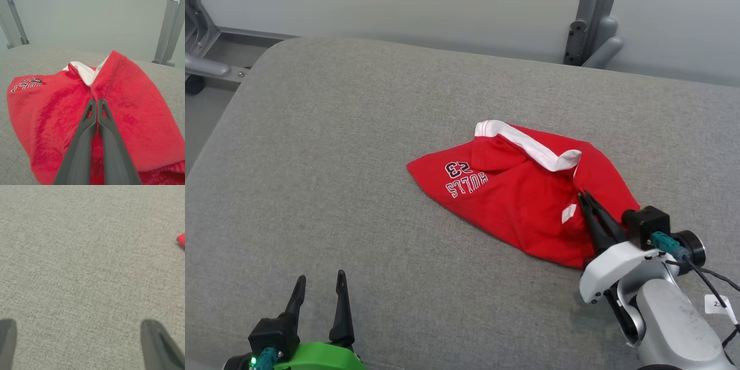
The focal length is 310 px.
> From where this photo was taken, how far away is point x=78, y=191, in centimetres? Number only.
36.2
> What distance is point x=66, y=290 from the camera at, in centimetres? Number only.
22.7
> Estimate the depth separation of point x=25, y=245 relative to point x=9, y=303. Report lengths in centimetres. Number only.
5.3
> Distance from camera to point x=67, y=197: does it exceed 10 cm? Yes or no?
Yes.
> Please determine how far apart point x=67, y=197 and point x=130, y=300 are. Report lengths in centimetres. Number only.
16.7
